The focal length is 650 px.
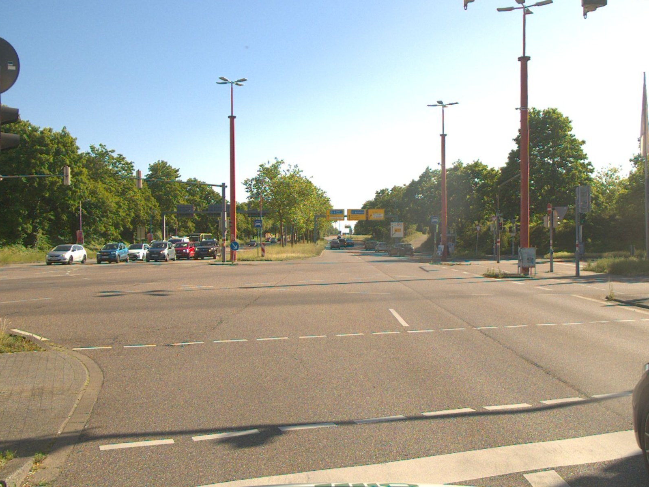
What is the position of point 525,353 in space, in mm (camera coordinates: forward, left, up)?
(9501, -2918, -1519)

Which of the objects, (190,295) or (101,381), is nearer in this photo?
(101,381)

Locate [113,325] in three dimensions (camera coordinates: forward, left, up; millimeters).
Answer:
(12233, 3921, -1455)

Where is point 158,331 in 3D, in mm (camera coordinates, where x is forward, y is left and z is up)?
(11549, 2908, -1473)

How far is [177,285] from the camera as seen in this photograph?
22.7 metres

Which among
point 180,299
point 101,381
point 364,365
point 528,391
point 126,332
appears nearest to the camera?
point 528,391

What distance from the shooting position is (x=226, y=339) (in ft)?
35.0

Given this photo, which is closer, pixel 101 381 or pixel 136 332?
pixel 101 381

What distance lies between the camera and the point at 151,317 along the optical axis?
43.6 ft

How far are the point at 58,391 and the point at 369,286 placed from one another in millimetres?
16139

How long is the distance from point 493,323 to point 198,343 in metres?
5.85

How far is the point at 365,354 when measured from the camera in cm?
932

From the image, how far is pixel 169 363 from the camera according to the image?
28.2 ft

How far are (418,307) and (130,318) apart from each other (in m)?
6.62

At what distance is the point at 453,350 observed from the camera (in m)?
9.63

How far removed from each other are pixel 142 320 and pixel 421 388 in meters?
7.40

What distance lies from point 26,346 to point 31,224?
62729mm

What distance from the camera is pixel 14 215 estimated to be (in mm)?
62514

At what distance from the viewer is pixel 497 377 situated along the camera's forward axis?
7744 millimetres

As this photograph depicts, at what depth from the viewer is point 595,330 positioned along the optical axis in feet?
38.6

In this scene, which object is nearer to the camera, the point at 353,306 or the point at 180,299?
the point at 353,306

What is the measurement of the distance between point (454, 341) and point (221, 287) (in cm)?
1257

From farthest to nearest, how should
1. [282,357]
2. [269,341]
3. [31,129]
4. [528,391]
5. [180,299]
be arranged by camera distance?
[31,129] > [180,299] > [269,341] > [282,357] > [528,391]
